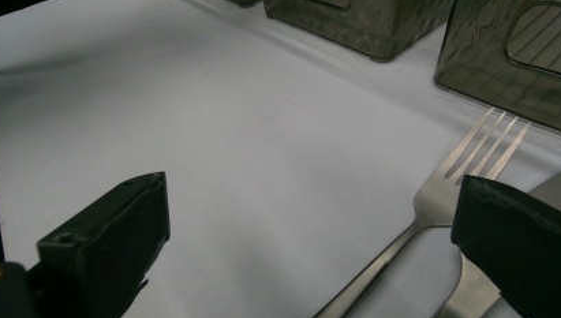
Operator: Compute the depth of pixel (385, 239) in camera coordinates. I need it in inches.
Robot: Looks like 5.3 in.
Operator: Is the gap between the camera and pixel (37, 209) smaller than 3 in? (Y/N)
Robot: N
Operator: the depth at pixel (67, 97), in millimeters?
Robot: I'd say 261 mm.
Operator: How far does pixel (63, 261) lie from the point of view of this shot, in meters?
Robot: Roughly 0.050 m from the viewpoint.
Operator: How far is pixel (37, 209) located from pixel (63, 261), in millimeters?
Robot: 172 mm or so.
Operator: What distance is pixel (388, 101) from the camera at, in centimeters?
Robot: Somewhere near 19.2 cm.
